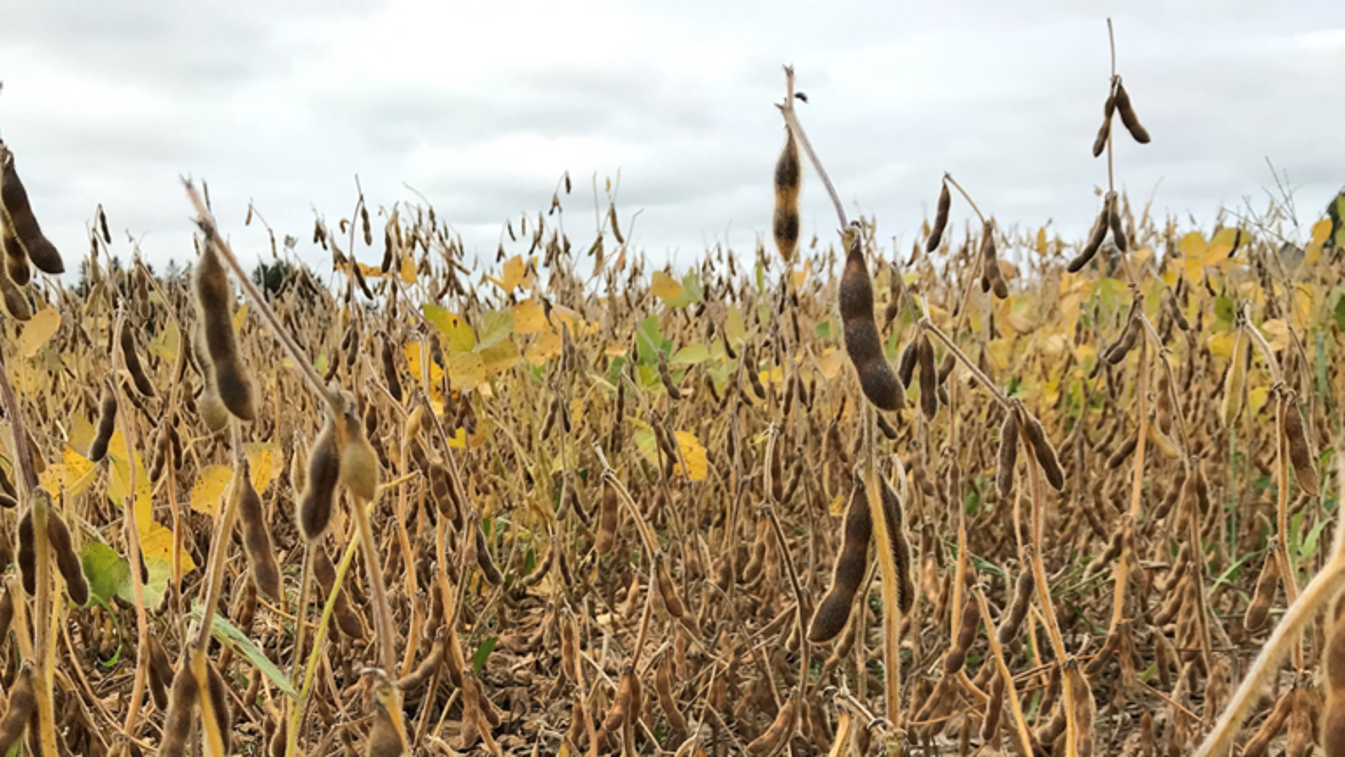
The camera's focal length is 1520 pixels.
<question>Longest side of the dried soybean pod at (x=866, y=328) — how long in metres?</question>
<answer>0.053 meters</answer>
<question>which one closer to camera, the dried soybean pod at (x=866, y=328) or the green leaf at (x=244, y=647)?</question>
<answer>the dried soybean pod</answer>
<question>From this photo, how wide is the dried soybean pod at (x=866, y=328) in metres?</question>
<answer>0.009 meters</answer>
